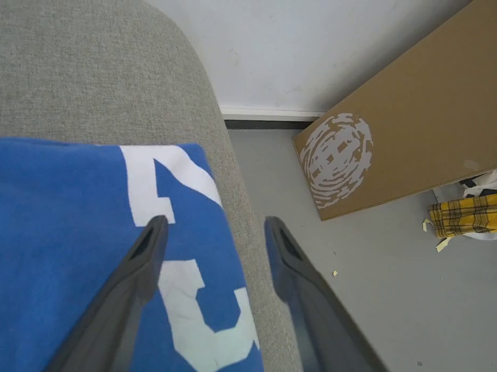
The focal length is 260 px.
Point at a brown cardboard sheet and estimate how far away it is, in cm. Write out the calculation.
Location: (436, 106)
Edges: (417, 43), (458, 179)
Size in the image = √((458 - 417)² + (179 - 43)²) = 142 px
Physical size ≈ 23.9 cm
Distance from the camera = focal length · physical size / size in the image = 260 · 23.9 / 142 = 43.8 cm
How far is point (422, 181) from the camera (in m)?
0.46
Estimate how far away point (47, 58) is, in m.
0.16
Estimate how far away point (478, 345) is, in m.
0.75
